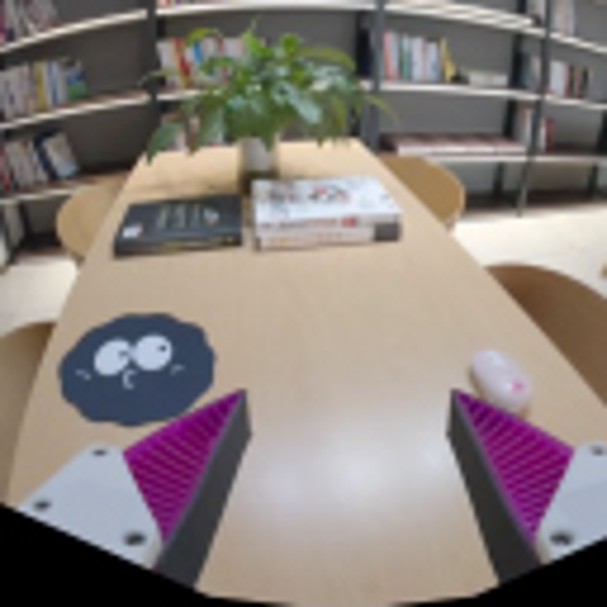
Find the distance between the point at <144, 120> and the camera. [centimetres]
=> 208.4
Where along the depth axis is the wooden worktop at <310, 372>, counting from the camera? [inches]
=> 19.6
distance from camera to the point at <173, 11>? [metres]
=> 1.518
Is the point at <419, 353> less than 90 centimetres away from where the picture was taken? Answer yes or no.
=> yes
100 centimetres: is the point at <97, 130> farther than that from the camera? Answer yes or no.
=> yes
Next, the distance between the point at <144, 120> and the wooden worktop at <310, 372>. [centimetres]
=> 213.8
